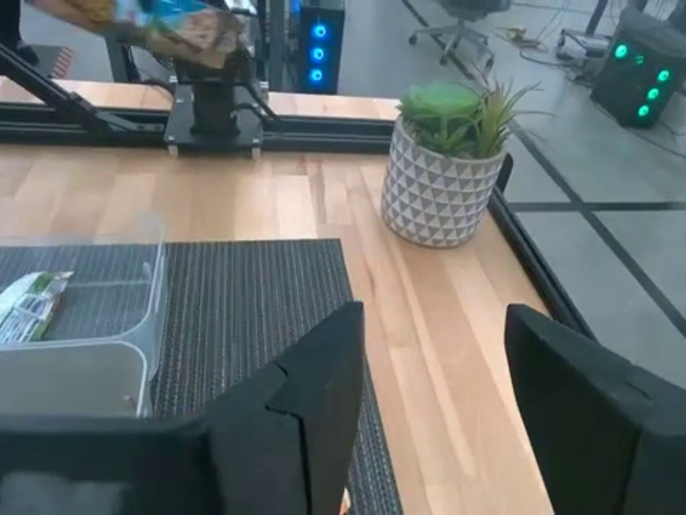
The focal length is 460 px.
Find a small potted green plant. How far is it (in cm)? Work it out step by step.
Pixel: (452, 129)
Edges: (409, 239), (470, 87)
Span in the image = sqrt((470 - 409)^2 + (239 - 87)^2) = 164 px
True span ≈ 18.4 cm
Distance = focal length * true span / span in the image = 460 * 18.4 / 164 = 51.6 cm
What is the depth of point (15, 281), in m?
0.416
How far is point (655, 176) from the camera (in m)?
2.701
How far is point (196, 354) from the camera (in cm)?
39.6
